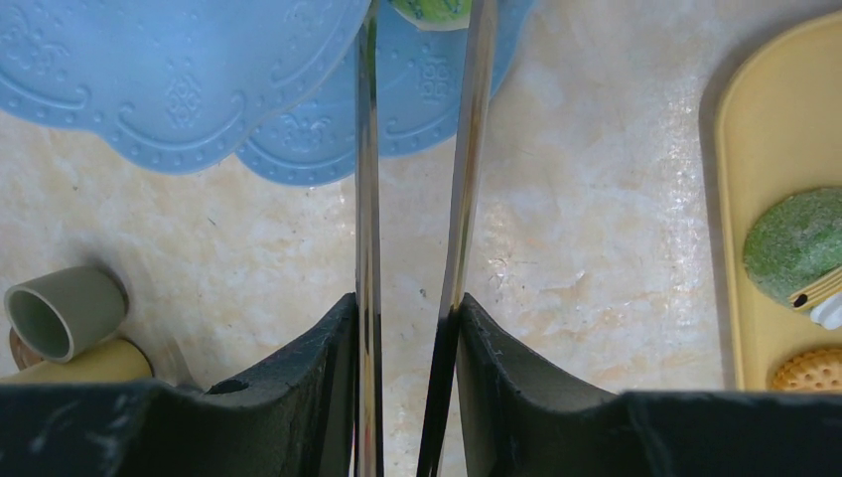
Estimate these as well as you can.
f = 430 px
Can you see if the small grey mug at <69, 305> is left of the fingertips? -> Yep
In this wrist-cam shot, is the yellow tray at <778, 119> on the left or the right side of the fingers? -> Right
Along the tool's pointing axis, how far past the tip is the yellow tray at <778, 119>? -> Around 7.1 cm
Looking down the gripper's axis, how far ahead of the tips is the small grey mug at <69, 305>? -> Around 8.5 cm
